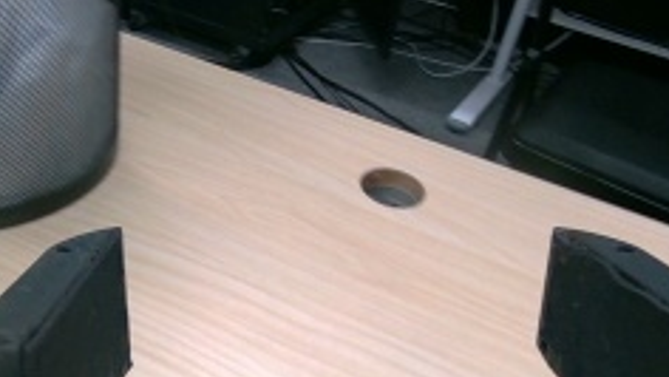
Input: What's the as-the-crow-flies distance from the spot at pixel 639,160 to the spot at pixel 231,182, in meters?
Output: 0.762 m
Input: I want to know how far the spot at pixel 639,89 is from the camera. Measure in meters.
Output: 1.192 m
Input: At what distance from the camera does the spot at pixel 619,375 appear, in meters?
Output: 0.082 m
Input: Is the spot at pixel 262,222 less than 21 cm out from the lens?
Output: No
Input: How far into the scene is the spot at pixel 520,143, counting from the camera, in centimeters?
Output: 104.8 cm
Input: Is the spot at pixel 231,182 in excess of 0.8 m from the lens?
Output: No
